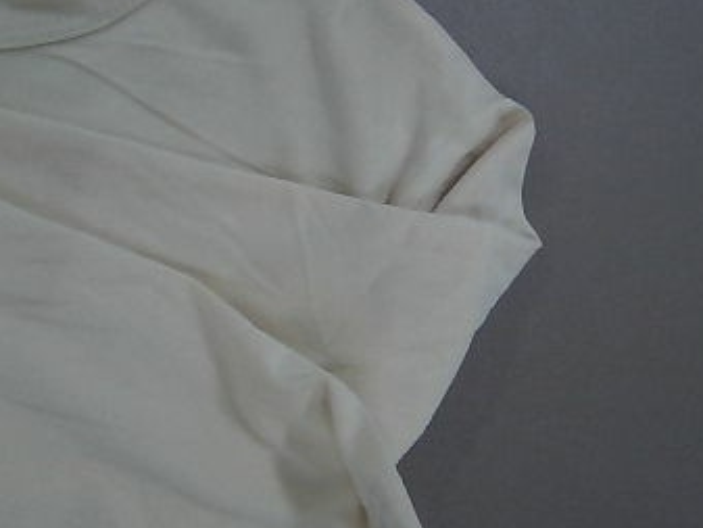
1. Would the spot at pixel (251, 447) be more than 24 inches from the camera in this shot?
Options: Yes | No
No
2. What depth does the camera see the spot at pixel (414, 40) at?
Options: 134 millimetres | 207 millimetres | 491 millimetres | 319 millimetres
319 millimetres
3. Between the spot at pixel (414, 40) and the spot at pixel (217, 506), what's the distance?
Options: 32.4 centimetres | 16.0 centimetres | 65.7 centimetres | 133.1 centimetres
16.0 centimetres
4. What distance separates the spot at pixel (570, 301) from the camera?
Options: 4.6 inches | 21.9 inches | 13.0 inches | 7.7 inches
13.0 inches
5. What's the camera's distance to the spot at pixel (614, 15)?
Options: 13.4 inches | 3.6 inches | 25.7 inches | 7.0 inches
13.4 inches
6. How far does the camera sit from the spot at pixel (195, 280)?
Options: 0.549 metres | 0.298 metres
0.298 metres
